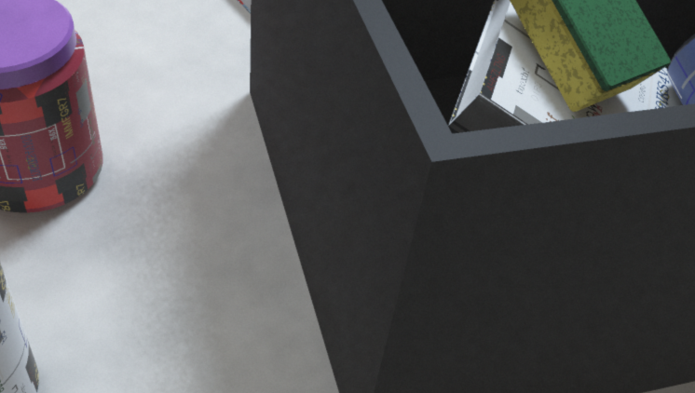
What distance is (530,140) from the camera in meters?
0.27

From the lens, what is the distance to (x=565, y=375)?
1.363 feet

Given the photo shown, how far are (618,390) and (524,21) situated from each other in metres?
0.22

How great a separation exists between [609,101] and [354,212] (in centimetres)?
22.5

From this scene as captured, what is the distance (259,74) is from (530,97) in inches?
7.65

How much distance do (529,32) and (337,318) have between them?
0.21 m

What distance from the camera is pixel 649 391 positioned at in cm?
46.5

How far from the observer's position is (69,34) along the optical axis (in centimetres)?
44.9

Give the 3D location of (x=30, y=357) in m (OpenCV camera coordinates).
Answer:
(-0.164, 0.083, 0.406)

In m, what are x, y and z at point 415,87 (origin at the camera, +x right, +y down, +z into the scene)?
(0.024, -0.039, 0.284)

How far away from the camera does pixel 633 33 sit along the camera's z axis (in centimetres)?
46.7

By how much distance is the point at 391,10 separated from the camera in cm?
57.4

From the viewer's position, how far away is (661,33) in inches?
26.44

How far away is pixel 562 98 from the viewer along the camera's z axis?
47.8 centimetres

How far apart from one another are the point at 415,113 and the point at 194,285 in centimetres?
25.3

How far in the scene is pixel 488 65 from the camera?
0.46 m

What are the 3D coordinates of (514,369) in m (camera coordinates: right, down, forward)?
(0.082, 0.085, 0.393)

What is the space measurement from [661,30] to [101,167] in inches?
18.41
